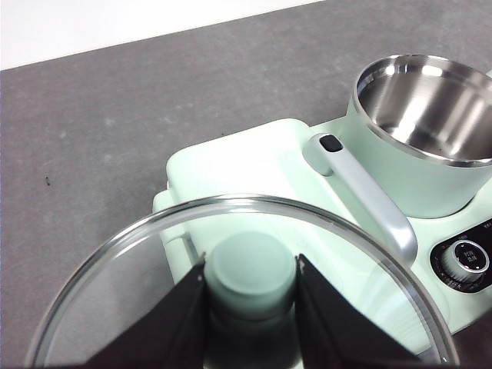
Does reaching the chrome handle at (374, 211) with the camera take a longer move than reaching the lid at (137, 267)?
yes

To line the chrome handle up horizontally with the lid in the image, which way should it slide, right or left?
left

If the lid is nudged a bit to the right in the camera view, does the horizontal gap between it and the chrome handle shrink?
yes

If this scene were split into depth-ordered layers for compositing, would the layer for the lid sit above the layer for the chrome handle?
yes

